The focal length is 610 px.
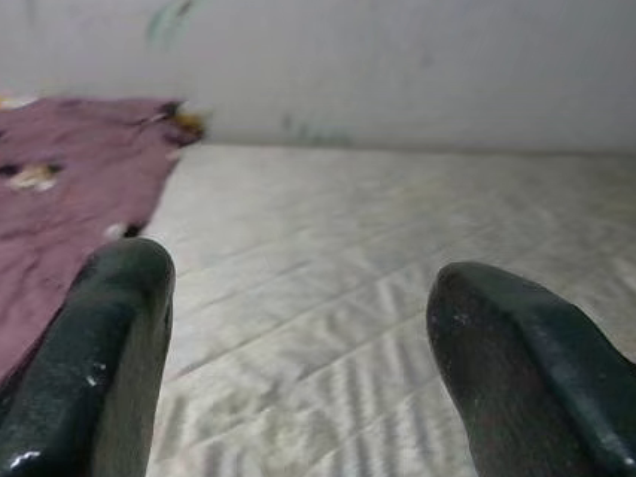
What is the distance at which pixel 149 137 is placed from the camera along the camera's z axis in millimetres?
1321

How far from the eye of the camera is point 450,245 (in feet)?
3.377

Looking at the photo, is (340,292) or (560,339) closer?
(560,339)

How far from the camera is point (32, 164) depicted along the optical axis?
1.167m

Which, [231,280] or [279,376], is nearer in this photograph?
[279,376]

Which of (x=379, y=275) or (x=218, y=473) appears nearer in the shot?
(x=218, y=473)

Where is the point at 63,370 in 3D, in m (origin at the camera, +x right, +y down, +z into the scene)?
(-0.027, 0.014, 0.061)

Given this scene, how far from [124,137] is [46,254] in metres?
0.493

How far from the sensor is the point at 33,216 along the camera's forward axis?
0.984 meters

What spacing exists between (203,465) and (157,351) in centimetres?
54.1

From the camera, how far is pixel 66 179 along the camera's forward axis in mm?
1124

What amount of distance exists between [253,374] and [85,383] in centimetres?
66.4

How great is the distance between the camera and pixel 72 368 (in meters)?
0.061

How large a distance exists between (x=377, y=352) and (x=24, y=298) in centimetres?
47.0

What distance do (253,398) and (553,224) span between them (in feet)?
2.301

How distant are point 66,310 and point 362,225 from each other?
1.009 meters

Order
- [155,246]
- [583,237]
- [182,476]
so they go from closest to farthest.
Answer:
[155,246]
[182,476]
[583,237]

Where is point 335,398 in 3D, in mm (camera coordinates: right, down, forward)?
(19, 180, 680)

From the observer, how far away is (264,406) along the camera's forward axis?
659 millimetres

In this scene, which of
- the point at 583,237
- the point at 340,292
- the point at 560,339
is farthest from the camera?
the point at 583,237

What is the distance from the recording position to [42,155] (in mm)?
1198

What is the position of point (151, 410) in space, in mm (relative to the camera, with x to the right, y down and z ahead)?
(-24, 25, 86)

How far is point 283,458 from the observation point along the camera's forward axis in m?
0.596
